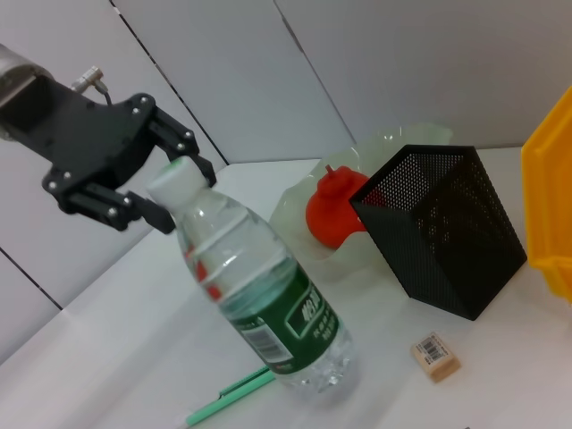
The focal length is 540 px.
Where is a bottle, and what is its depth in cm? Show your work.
Pixel: (268, 308)
Endpoints: (218, 306), (288, 248)
Size in the image = sqrt((288 - 218)**2 + (306 - 248)**2) = 91 px
Physical size ~ 6.0 cm
Depth = focal length * physical size / size in the image = 540 * 6.0 / 91 = 35.6 cm
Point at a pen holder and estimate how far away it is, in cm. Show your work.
Pixel: (442, 228)
Endpoints: (397, 152), (491, 301)
Size in the image = sqrt((491 - 397)**2 + (301 - 152)**2) = 176 px
Physical size ~ 13.5 cm
Depth = focal length * physical size / size in the image = 540 * 13.5 / 176 = 41.4 cm
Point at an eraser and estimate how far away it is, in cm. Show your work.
Pixel: (435, 356)
Endpoints: (423, 339), (448, 375)
Size in the image = sqrt((448 - 423)**2 + (375 - 339)**2) = 44 px
Physical size ~ 3.1 cm
Depth = focal length * physical size / size in the image = 540 * 3.1 / 44 = 38.0 cm
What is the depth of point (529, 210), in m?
0.33
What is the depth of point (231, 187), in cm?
95.7
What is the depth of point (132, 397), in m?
0.58
